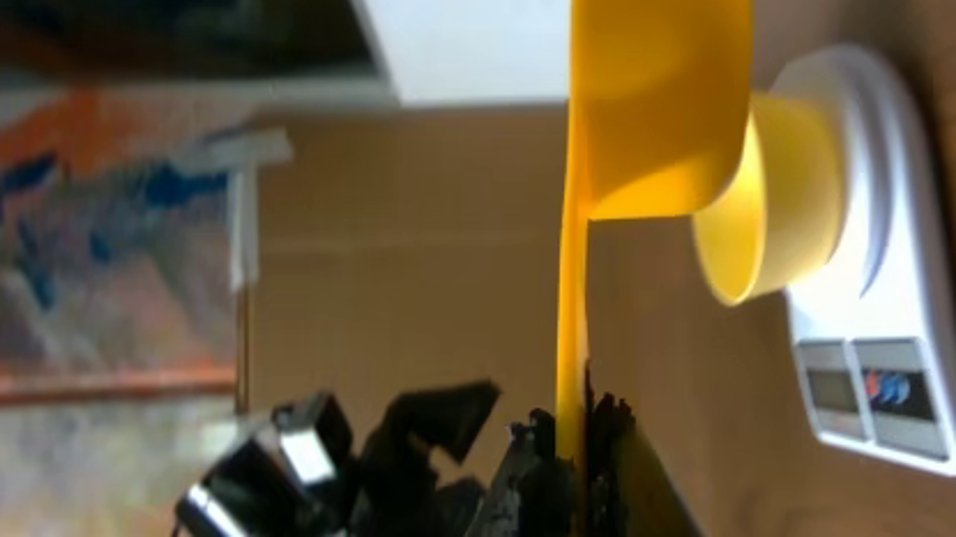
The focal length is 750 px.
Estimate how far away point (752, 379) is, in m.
0.63
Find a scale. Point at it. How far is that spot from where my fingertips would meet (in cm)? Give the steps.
Where the fingertips would meet: pixel (555, 489), depth ~ 9.5 cm
Scale: pixel (874, 326), depth ~ 37.4 cm
Ahead = object depth - fingertip depth = 37.4 - 9.5 = 27.9 cm
Right of the fingertips ~ 15.9 cm
Down from the fingertips ~ 2.1 cm
Straight-line distance = sqrt(ahead**2 + right**2 + down**2) = sqrt(27.9**2 + 15.9**2 + 2.1**2) = 32.2 cm
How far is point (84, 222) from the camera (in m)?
1.14
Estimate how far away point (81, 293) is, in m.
1.12
